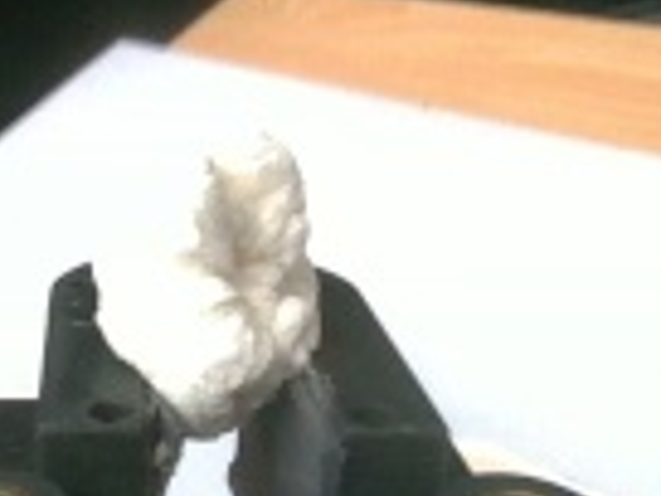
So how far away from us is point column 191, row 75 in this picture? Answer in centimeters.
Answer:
52.1 cm.
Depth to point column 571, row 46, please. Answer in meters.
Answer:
0.491 m.
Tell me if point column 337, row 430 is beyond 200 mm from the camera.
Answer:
No.
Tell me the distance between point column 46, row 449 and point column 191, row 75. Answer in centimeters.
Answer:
45.8 cm.
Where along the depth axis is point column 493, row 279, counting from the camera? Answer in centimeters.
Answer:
36.5 cm.
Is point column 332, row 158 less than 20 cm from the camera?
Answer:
No.
